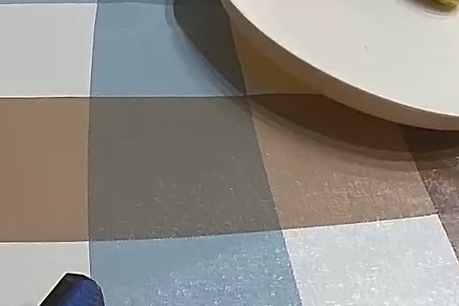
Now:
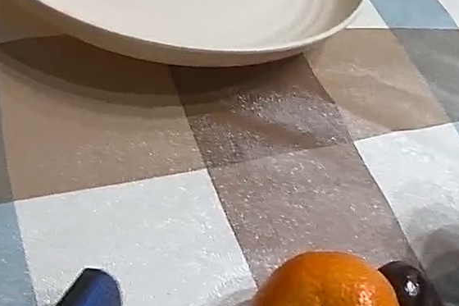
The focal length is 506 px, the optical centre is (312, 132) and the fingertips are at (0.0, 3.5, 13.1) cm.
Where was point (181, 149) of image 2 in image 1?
[417, 197]
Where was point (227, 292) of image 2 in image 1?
out of view
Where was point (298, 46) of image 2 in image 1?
out of view
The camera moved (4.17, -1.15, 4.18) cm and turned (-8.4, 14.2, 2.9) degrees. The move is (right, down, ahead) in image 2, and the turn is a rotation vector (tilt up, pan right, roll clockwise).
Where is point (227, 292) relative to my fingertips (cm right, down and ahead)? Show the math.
Match in image 1: out of view, so can't triangulate
Depth ≈ 16.5 cm
Right of the camera ≈ -2.9 cm
Down from the camera ≈ 5.5 cm
From the fingertips = (right, down, depth) − fingertips = (-2.9, 5.5, 16.5) − (0.0, 3.5, 13.1) = (-2.9, 2.0, 3.4) cm
Would the fingertips close on that exact spot? no
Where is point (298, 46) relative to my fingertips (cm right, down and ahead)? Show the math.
Match in image 1: out of view, so can't triangulate
Depth ≈ 20.9 cm
Right of the camera = (x − centre x) × depth / focal length = (298 − 312) × 20.9 / 506 = -0.6 cm
Down from the camera = (y − centre y) × depth / focal length = (46 − 132) × 20.9 / 506 = -3.6 cm
From the fingertips = (right, down, depth) − fingertips = (-0.6, -3.6, 20.9) − (0.0, 3.5, 13.1) = (-0.6, -7.1, 7.8) cm
Would the fingertips close on that exact spot? no
